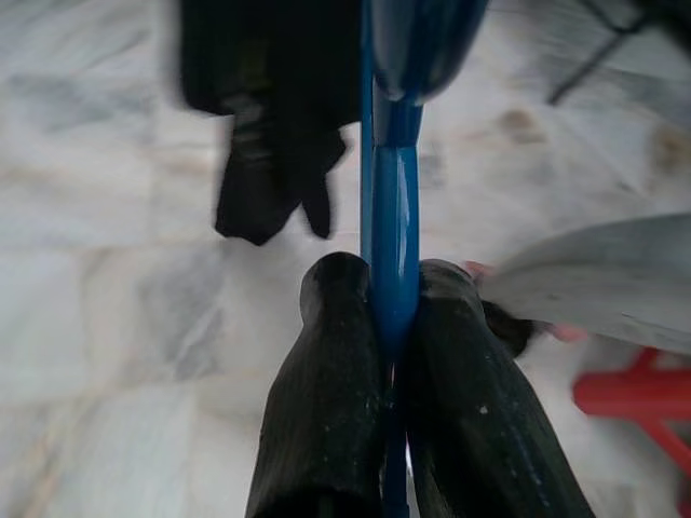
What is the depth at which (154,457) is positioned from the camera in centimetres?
70.8

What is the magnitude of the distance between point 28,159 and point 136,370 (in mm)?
446

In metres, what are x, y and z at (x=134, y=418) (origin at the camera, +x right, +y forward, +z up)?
(-0.351, 0.713, -0.257)

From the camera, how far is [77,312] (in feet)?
2.457

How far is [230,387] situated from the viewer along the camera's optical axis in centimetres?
75.8

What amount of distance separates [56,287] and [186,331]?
236mm

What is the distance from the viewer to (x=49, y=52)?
858 millimetres

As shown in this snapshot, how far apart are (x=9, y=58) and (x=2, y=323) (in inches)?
20.11

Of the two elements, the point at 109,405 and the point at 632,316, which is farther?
the point at 109,405

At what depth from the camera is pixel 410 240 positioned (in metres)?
0.077

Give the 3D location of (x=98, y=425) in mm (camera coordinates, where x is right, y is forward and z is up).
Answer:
(-399, 696, -263)

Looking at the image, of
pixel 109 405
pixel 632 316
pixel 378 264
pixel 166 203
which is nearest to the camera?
pixel 378 264

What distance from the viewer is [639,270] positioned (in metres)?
0.301

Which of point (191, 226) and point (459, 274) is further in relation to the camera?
point (191, 226)

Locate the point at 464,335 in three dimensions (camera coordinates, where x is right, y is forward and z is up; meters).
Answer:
(0.018, 0.067, -0.011)

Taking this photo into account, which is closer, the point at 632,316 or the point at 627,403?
the point at 632,316

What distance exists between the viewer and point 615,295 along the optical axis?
321 mm

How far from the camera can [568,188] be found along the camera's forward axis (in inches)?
39.74

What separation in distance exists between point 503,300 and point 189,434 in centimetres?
56.4

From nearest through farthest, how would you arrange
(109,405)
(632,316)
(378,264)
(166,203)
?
(378,264), (632,316), (109,405), (166,203)

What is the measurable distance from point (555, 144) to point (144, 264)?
3.102 ft

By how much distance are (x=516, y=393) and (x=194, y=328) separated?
782 mm

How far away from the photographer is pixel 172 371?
0.749m
